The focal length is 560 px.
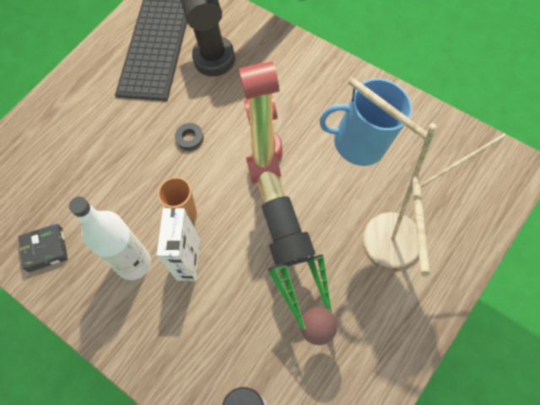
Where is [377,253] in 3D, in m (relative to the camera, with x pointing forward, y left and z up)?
(1.130, -0.217, -0.103)

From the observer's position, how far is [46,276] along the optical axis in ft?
3.87

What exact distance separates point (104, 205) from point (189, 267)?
28.3cm

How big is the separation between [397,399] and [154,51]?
96.8cm

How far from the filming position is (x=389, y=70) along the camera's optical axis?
89.25 inches

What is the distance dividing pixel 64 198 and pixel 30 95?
0.31 m

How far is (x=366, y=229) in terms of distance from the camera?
1.15 metres

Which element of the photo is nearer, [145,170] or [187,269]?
[187,269]

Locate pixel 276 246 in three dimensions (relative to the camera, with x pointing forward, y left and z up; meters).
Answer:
(0.999, -0.011, -0.079)

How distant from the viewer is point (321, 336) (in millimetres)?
964

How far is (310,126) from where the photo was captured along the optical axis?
1280 mm

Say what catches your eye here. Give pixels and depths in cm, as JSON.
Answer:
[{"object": "keyboard", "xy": [153, 51], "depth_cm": 138.2}, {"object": "mug", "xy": [363, 135], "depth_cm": 83.8}, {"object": "box", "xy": [179, 245], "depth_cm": 101.1}]

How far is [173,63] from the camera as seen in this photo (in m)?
1.37

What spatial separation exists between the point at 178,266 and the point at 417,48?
64.83 inches

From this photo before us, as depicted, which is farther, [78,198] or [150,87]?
[150,87]

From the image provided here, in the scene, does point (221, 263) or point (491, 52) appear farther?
point (491, 52)

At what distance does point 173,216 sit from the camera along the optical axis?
1.03m

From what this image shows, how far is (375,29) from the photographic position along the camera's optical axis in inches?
92.75
